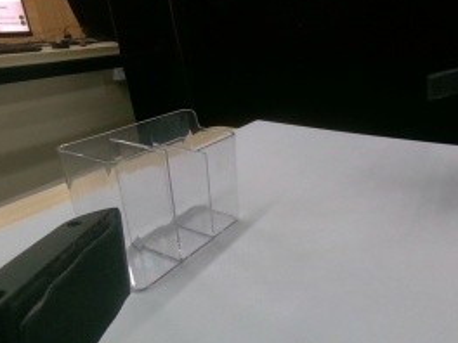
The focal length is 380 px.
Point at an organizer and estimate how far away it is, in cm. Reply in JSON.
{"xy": [153, 168], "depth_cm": 25.1}
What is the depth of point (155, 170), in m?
0.253
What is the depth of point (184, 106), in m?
1.531
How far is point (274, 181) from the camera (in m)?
0.446
